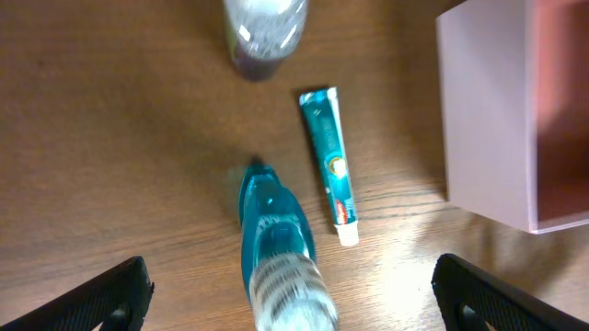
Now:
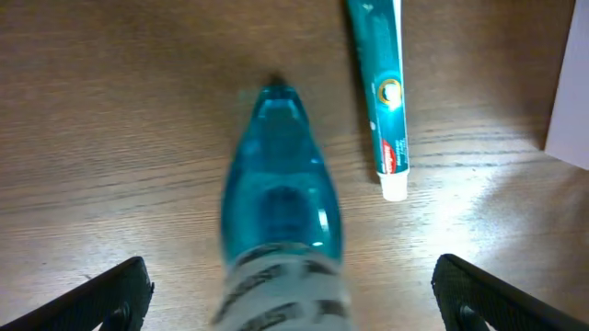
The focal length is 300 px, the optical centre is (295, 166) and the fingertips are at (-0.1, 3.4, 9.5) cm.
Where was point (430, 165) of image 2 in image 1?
[372, 217]
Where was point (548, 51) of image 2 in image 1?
[435, 135]
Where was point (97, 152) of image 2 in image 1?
[110, 223]
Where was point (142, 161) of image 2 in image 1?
[148, 228]
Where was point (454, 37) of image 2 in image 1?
[375, 128]
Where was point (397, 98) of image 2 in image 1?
[342, 170]
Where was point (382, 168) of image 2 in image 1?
[337, 221]
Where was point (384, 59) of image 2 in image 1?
[330, 144]
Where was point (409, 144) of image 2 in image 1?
[355, 202]
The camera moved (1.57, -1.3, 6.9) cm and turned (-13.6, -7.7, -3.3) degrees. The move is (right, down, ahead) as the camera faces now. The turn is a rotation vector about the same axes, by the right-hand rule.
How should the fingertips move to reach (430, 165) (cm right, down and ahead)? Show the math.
Match in image 1: (372, 217)
Lens distortion: small
With the camera's turn undone = (372, 217) rotated by (13.6, 7.7, 3.3) degrees = (414, 152)
Shift in x = 414 − 430 = -16 px
Pixels from centre = 414 − 295 = 119 px
Depth = (focal length × move right − pixels from centre × move ahead) ÷ shift = (300 × 1.57 − 119 × 6.9) ÷ (-16) = (471 − 821.1) ÷ (-16) = -350.1 ÷ (-16) = 21.9 cm
Right of the camera = (x − centre x) × depth ÷ focal length = (430 − 295) × 21.9 ÷ 300 = 9.9 cm
Down from the camera = (y − centre y) × depth ÷ focal length = (165 − 166) × 21.9 ÷ 300 = -0.1 cm
From the fingertips = (right, down, depth) − fingertips = (9.9, -0.1, 21.9) − (-0.1, 3.4, 9.5) = (10.0, -3.5, 12.4) cm
Between the fingers? no
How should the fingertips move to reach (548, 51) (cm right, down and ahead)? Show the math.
Match in image 1: (435, 135)
Lens distortion: small
With the camera's turn undone = (435, 135) rotated by (13.6, 7.7, 3.3) degrees = (501, 65)
Shift in x = 501 − 548 = -47 px
Pixels from centre = 501 − 295 = 206 px
Depth = (focal length × move right − pixels from centre × move ahead) ÷ shift = (300 × 1.57 − 206 × 6.9) ÷ (-47) = (471 − 1421.4) ÷ (-47) = -950.4 ÷ (-47) = 20.2 cm
Right of the camera ≈ 17.3 cm
Down from the camera ≈ -7.9 cm
From the fingertips = (right, down, depth) − fingertips = (17.3, -7.9, 20.2) − (-0.1, 3.4, 9.5) = (17.4, -11.3, 10.7) cm
Between the fingers? no
